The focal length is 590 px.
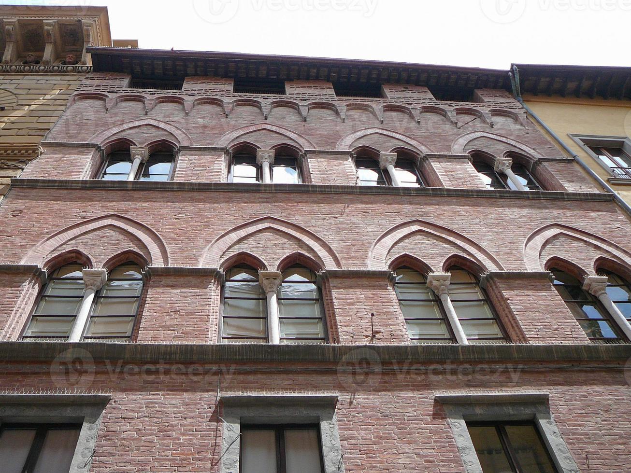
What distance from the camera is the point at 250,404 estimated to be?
235 inches

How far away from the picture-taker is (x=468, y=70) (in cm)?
1402

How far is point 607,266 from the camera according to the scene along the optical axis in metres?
8.93

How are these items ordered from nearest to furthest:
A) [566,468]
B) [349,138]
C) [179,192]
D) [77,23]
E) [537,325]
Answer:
[566,468] < [537,325] < [179,192] < [349,138] < [77,23]

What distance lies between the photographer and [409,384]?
6.39 m

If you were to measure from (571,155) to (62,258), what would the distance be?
9.64 meters

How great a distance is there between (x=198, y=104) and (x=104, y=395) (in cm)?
765

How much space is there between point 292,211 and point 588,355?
179 inches

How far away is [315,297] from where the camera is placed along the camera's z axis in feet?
25.6

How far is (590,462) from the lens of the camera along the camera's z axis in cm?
577

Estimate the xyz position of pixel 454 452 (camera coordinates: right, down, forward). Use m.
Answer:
(1.36, 2.11, 5.70)

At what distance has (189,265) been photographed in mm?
7766

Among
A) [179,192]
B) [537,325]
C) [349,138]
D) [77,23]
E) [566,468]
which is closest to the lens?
[566,468]

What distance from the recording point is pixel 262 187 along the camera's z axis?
9.50m

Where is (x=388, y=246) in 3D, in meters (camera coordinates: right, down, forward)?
(1.07, 0.14, 8.54)

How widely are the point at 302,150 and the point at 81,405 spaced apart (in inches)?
256

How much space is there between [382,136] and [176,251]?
18.1 feet

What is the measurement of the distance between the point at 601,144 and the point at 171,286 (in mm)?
9916

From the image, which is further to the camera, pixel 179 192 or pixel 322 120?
pixel 322 120

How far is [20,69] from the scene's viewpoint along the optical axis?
1270cm

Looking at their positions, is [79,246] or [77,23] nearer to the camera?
[79,246]

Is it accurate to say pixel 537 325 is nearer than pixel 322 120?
Yes

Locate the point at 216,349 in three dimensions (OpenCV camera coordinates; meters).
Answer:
(-1.08, 1.23, 6.40)
